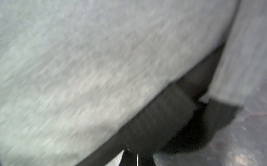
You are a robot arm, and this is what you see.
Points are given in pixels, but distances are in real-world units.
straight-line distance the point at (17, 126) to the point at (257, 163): 159 millimeters
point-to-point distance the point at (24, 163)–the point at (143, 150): 83 millimeters
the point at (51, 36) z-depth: 79 millimeters
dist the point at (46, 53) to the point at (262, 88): 146 millimeters
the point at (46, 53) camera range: 78 millimeters
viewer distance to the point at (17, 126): 80 millimeters
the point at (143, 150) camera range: 71 millimeters
